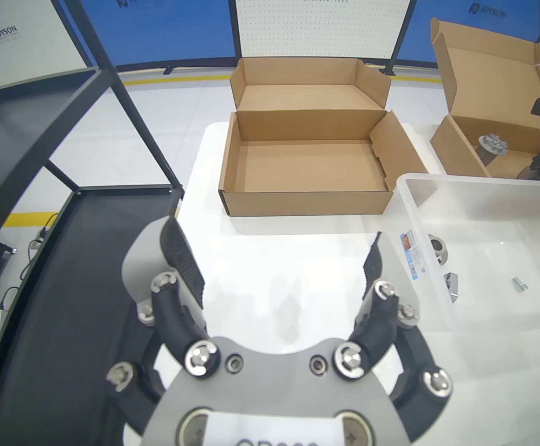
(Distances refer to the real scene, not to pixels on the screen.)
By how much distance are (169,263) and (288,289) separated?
215 millimetres

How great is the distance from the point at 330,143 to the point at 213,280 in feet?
1.20

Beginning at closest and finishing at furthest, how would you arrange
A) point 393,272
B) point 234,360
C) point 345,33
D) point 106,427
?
point 234,360 < point 393,272 < point 106,427 < point 345,33

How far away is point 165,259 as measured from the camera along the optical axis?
86 millimetres

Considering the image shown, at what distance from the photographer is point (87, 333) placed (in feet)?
1.38

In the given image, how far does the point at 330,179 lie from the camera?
383 mm

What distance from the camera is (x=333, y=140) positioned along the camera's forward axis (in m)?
0.44

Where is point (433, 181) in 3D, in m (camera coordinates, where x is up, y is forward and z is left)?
(0.056, 0.257, -0.221)

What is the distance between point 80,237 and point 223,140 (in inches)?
19.82

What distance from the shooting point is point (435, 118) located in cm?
134.8

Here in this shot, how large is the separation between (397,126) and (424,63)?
6.782ft

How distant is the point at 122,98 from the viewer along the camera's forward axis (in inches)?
14.51

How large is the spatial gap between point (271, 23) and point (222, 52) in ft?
1.34

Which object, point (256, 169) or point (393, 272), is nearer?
point (393, 272)

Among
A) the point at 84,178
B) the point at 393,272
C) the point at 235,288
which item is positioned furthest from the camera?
the point at 84,178

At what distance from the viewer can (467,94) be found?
0.39 m

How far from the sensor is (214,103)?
1.36 metres

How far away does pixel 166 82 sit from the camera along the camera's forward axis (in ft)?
4.92

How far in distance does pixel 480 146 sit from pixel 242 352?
0.55 m

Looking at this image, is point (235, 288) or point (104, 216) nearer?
point (235, 288)

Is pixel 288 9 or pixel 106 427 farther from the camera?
pixel 288 9

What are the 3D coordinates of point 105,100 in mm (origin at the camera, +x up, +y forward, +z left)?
(930, 1427, 1206)

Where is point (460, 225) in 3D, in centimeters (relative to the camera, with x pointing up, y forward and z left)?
(-0.2, 32.9, -33.5)
